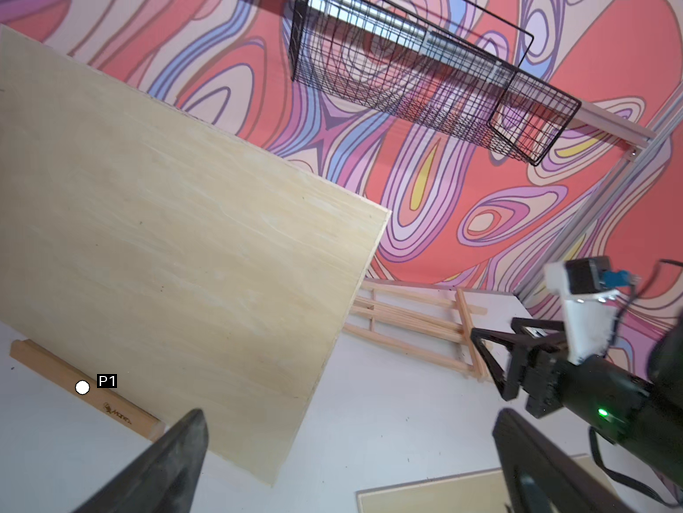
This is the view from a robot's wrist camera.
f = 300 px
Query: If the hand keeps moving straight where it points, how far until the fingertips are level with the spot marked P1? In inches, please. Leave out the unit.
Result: 6.6
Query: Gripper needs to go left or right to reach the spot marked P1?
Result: left
